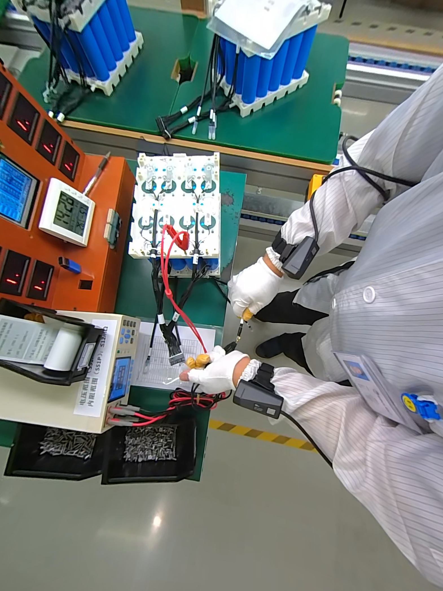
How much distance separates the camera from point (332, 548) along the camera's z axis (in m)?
1.221

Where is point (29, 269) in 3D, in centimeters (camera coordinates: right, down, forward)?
(-38.2, -5.1, 42.6)

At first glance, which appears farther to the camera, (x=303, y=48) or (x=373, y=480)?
(x=303, y=48)

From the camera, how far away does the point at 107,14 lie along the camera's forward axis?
560 millimetres

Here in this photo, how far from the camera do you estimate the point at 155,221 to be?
1.450 feet

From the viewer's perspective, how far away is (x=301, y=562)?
1.218m

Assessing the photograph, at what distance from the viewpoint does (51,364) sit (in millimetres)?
372

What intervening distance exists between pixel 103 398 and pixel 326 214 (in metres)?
0.508

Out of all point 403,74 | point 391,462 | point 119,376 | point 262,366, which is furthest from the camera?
point 403,74

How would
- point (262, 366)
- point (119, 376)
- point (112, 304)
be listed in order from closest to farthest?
point (262, 366) → point (119, 376) → point (112, 304)

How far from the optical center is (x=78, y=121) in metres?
0.636

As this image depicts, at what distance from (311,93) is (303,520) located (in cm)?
219.7

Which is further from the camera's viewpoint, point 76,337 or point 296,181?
point 296,181

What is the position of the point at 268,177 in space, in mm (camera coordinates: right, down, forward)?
(148, -373, 674)

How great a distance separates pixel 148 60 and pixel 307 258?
84.6 cm

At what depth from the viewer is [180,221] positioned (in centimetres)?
43.9

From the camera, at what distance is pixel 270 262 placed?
40.5 cm

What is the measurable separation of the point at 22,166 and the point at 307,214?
543mm

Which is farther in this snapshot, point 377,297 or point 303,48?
point 303,48

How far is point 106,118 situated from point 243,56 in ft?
1.379

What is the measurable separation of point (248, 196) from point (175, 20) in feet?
2.002

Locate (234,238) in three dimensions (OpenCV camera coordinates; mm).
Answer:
(36, -160, 598)

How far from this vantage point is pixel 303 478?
5.037 feet
